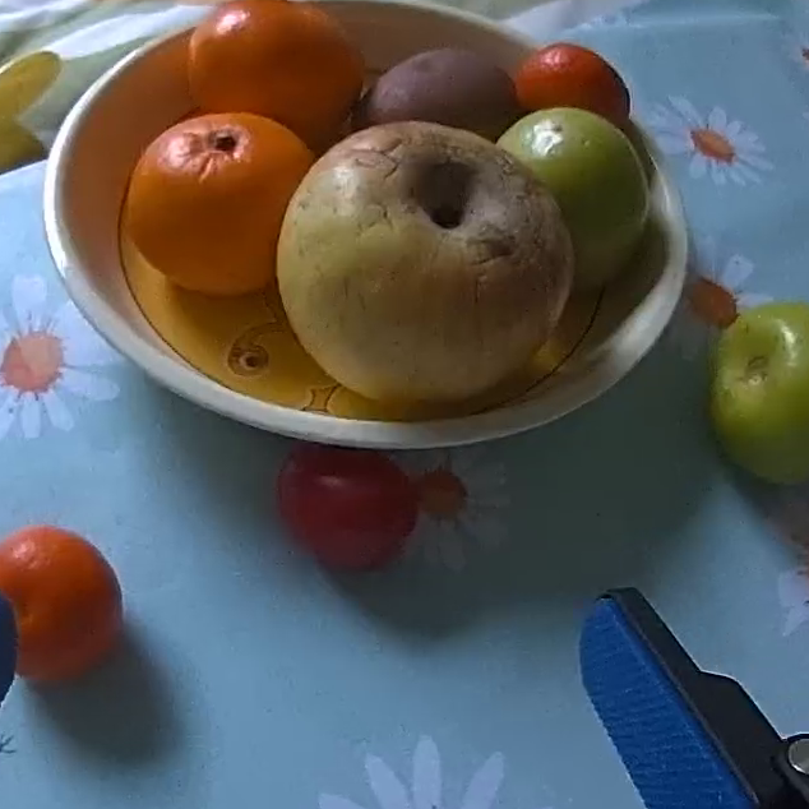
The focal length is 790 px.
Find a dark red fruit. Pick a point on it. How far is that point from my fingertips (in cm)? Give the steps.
Where the fingertips would meet: at (300, 583), depth ≈ 13.1 cm
Dark red fruit: at (347, 505), depth ≈ 18.3 cm
Ahead = object depth - fingertip depth = 18.3 - 13.1 = 5.2 cm
Right of the fingertips ≈ 1.1 cm
Down from the fingertips ≈ -0.5 cm
Total distance = sqrt(ahead^2 + right^2 + down^2) = sqrt(5.2^2 + 1.1^2 + (-0.5)^2) = 5.3 cm
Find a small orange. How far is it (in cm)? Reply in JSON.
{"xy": [56, 601], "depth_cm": 16.2}
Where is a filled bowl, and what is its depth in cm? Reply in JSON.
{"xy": [105, 289], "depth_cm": 21.3}
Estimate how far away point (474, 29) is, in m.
0.28
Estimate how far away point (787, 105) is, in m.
0.33
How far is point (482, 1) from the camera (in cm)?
66.7
